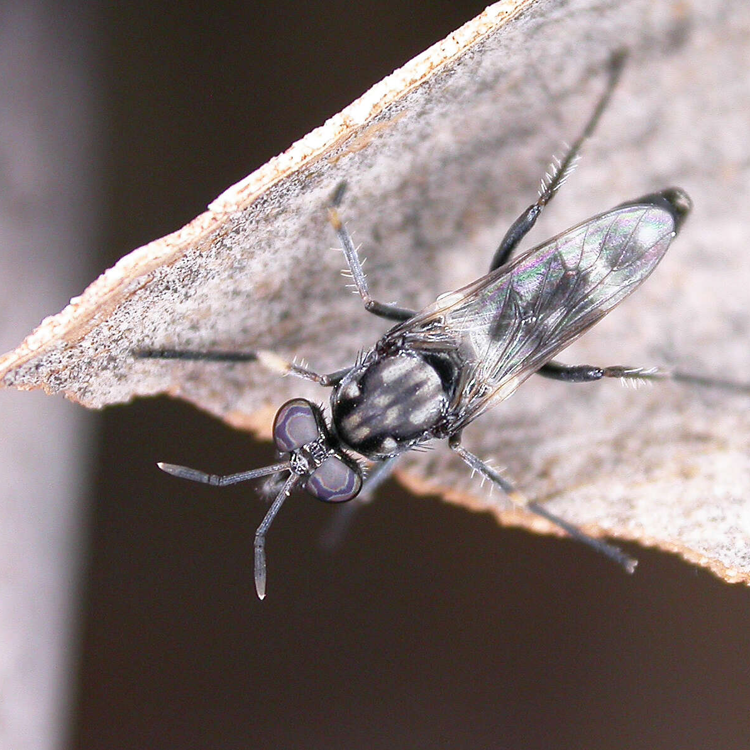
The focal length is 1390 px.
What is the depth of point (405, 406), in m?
0.025
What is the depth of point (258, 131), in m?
0.025
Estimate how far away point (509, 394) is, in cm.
2.6
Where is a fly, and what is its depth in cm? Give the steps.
Location: (461, 352)
Edges: (200, 481), (689, 202)
Apparent size = √((689 − 200)² + (481 − 202)²) = 563 px
True size ≈ 1.0 cm
Distance = focal length × true size / apparent size = 1390 × 1.0 / 563 = 2.5 cm
